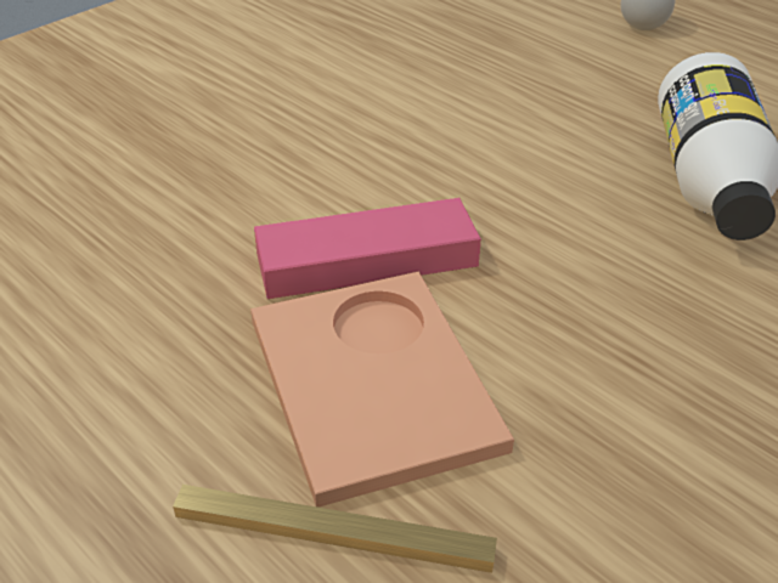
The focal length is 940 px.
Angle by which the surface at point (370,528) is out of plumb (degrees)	90 deg
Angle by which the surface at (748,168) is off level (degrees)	31 deg
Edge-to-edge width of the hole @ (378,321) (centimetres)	4.5 cm
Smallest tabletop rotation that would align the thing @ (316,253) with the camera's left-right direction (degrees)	14 deg
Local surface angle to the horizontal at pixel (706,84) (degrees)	22 deg
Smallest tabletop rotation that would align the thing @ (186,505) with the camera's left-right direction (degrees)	11 deg
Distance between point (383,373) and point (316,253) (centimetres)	8.3 cm
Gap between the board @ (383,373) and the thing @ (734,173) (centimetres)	15.8 cm
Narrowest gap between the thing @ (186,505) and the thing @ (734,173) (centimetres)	22.6 cm
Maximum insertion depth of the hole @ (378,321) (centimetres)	0.7 cm
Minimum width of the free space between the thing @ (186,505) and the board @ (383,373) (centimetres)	0.5 cm
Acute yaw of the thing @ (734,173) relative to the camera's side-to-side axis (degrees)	85 deg
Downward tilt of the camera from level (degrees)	42 deg
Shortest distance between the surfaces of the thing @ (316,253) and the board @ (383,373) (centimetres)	0.6 cm
